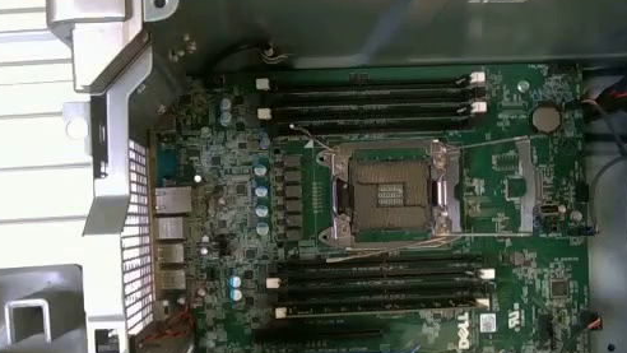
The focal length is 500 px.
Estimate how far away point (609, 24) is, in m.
0.289
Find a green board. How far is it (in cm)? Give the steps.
Position in the image: (540, 265)
Edges: (187, 279), (586, 269)
Apparent size = sqrt((586 - 187)^2 + (279 - 269)^2) = 399 px
Actual size: about 28.8 cm
Depth = focal length * actual size / apparent size = 500 * 28.8 / 399 = 36.1 cm
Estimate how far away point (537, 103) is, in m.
0.358
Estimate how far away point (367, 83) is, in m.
0.355
